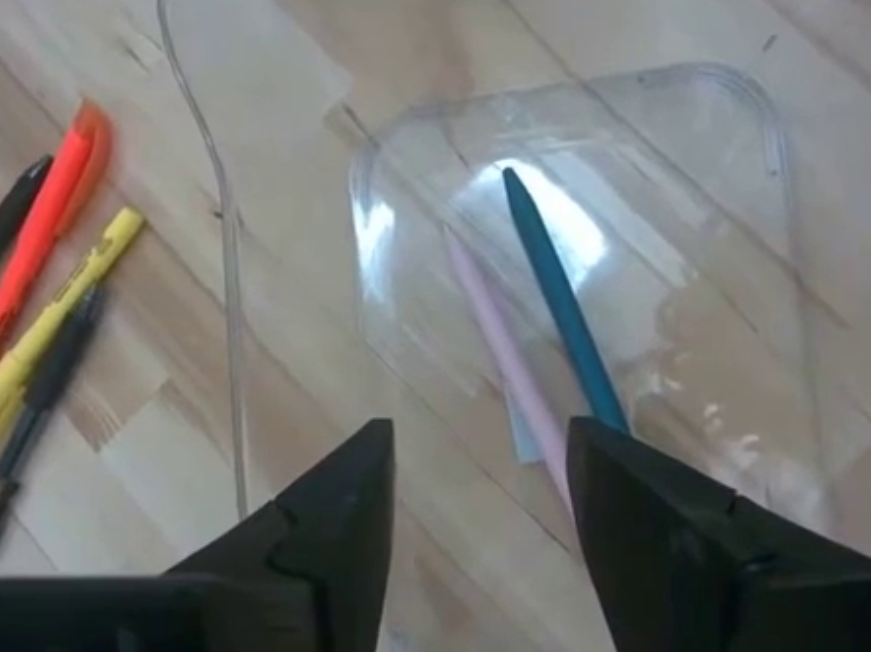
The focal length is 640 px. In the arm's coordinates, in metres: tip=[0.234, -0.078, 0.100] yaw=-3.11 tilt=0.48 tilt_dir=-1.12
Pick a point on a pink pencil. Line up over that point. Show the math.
Pink pencil: pixel (521, 383)
Spot straight below the gripper: (517, 409)
Gap right in the image ≈ 0.001 m
Gap up in the image ≈ 0.009 m
Image right, in the arm's axes = (cos(yaw), sin(yaw)) = (cos(-3.11), sin(-3.11)) = (-1.000, -0.032)
Image up, in the arm's axes = (-sin(yaw), cos(yaw)) = (0.032, -1.000)
Move = gap right · image right + gap up · image up = 0.001 · (-1.000, -0.032) + 0.009 · (0.032, -1.000) = (-0.001, -0.009) m
New position = tip + move = (0.234, -0.078) + (-0.001, -0.009) = (0.233, -0.087) m
Distance to move = √((-0.001)² + (-0.009)²) = 0.009 m
Lined up to begin with (within 0.02 m)? 0.009 < 0.02, so yes
